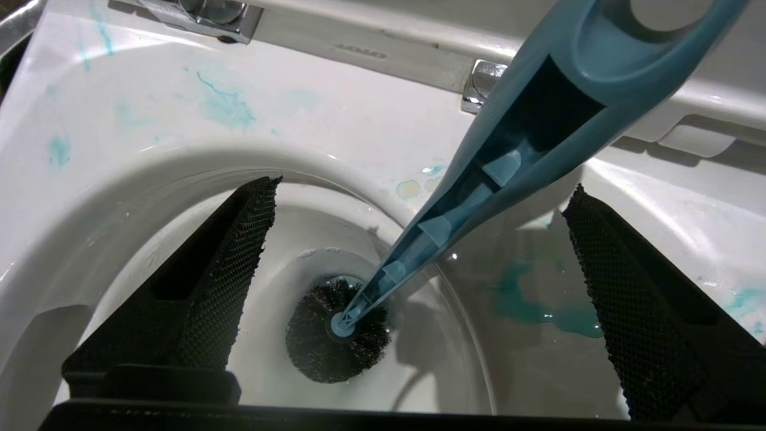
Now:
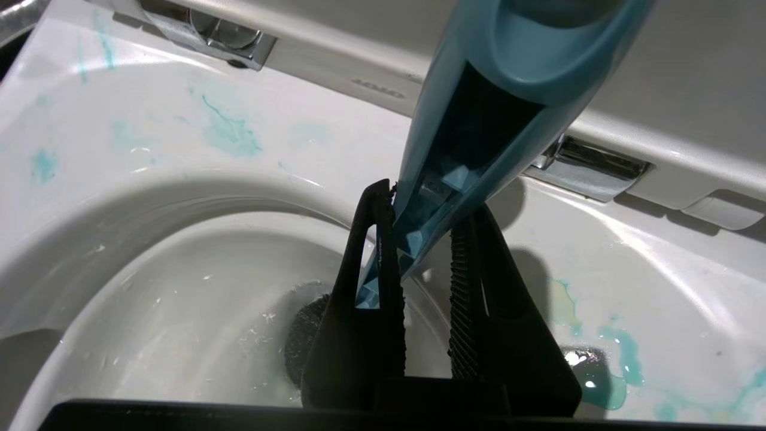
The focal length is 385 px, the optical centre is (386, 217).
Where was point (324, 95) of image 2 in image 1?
[311, 62]
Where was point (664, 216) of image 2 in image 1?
[645, 152]
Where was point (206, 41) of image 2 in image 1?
[195, 19]
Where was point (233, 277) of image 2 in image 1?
hidden
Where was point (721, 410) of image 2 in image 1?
hidden
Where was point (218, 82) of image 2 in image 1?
[210, 59]
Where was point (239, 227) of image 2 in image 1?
hidden
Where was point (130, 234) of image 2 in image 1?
[145, 212]
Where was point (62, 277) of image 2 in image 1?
[88, 255]
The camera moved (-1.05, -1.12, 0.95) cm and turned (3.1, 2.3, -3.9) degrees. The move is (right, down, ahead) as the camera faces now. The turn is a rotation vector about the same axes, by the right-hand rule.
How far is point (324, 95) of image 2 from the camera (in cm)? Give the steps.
Match in image 1: (311, 62)
Lens distortion: small
With the camera's turn undone = (311, 62) rotated by (-3.1, -2.3, 3.9) degrees = (306, 79)
Shift in x = 306 - 324 = -18 px
Pixels from centre = 306 - 386 = -80 px
Depth = (focal length · move right - pixels from centre · move ahead) / shift = (385 · (-1.05) - (-80) · 0.95) / (-18) = (-404.25 - (-76)) / (-18) = -328.25 / (-18) = 18.2 cm
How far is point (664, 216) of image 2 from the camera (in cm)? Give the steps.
Match in image 1: (645, 152)
Lens distortion: small
With the camera's turn undone = (645, 152) rotated by (-3.1, -2.3, 3.9) degrees = (625, 191)
Shift in x = 625 - 664 = -39 px
Pixels from centre = 625 - 386 = 239 px
Depth = (focal length · move right - pixels from centre · move ahead) / shift = (385 · (-1.05) - 239 · 0.95) / (-39) = (-404.25 - 227.05) / (-39) = -631.3 / (-39) = 16.2 cm
